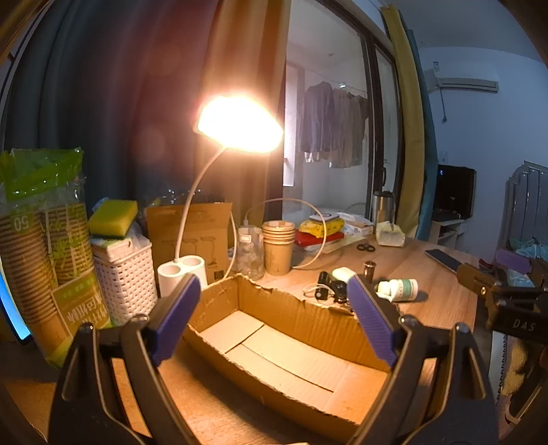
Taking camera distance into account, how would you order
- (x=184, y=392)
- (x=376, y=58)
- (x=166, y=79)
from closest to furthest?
1. (x=184, y=392)
2. (x=166, y=79)
3. (x=376, y=58)

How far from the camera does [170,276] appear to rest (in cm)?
29.0

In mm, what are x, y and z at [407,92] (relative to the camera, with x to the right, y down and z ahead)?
(904, -864, 984)

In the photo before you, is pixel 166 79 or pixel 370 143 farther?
pixel 370 143

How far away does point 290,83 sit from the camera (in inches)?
68.40

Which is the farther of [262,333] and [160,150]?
[160,150]

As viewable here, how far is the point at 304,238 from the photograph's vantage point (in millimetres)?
608

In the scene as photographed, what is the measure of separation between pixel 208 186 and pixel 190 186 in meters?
0.05

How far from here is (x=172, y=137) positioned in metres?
0.38

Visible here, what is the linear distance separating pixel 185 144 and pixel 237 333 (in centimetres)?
38.2

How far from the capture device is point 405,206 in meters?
1.14

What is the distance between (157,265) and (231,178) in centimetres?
28.8

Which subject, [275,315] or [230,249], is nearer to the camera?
[275,315]

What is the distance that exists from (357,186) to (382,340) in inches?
97.63

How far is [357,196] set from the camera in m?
2.34

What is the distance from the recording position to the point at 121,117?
0.31 meters

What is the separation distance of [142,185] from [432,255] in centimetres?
78.4

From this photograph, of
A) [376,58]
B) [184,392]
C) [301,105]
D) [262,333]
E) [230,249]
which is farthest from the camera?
[301,105]

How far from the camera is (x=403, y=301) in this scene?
1.091ft

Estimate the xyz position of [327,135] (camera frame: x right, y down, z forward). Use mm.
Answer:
(464, -720, 1608)

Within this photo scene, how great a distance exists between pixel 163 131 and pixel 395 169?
140.7 cm

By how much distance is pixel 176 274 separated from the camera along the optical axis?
11.66 inches

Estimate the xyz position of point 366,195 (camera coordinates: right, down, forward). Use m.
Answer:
(0.619, -0.171, 1.275)
